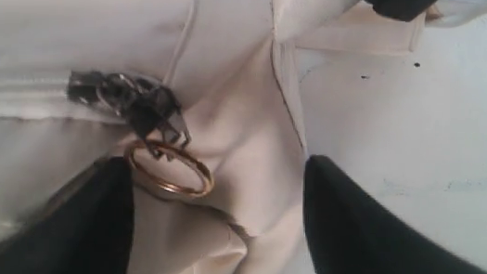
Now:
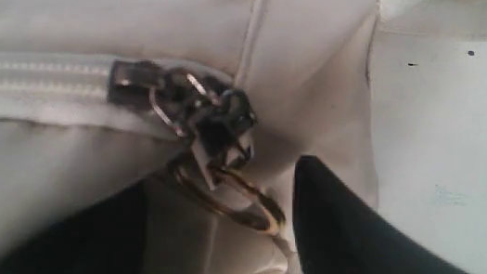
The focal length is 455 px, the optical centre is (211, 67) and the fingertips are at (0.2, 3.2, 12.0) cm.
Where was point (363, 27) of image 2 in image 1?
[263, 48]
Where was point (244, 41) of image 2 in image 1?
[171, 57]
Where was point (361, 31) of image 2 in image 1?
[262, 50]
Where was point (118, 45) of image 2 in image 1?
[77, 64]
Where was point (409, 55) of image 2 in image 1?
[361, 69]
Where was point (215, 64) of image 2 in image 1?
[148, 73]
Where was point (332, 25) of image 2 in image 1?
[237, 46]
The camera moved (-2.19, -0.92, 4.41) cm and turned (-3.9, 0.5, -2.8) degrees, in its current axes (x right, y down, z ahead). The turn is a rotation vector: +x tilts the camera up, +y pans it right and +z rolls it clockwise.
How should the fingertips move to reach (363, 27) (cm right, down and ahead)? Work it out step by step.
Same point in image 1: (263, 48)
Lens distortion: small
With the camera's turn undone = (263, 48) rotated by (3.9, -0.5, 2.8) degrees = (261, 19)
Shift in x = 261 - 363 = -102 px
Pixels from centre = 261 - 211 = 50 px
Depth = (focal length * move right - pixels from centre * move ahead) / shift = (455 * (-2.19) - 50 * 4.41) / (-102) = (-996.45 - 220.5) / (-102) = -1216.95 / (-102) = 11.9 cm
Right of the camera = (x - centre x) * depth / focal length = (363 - 211) * 11.9 / 455 = 4.0 cm
Down from the camera = (y - centre y) * depth / focal length = (27 - 67) * 11.9 / 455 = -1.0 cm
Offset = (right, down, depth) - fingertips = (4.0, -1.0, 11.9) - (0.2, 3.2, 12.0) = (3.8, -4.2, -0.1) cm
Between the fingers? no
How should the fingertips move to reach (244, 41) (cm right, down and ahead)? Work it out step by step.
Same point in image 1: (171, 57)
Lens distortion: small
With the camera's turn undone = (171, 57) rotated by (3.9, -0.5, 2.8) degrees = (168, 24)
Shift in x = 168 - 244 = -76 px
Pixels from centre = 168 - 211 = -43 px
Depth = (focal length * move right - pixels from centre * move ahead) / shift = (455 * (-2.19) - (-43) * 4.41) / (-76) = (-996.45 - (-189.63)) / (-76) = -806.82 / (-76) = 10.6 cm
Right of the camera = (x - centre x) * depth / focal length = (244 - 211) * 10.6 / 455 = 0.8 cm
Down from the camera = (y - centre y) * depth / focal length = (41 - 67) * 10.6 / 455 = -0.6 cm
Offset = (right, down, depth) - fingertips = (0.8, -0.6, 10.6) - (0.2, 3.2, 12.0) = (0.6, -3.8, -1.4) cm
Between the fingers? no
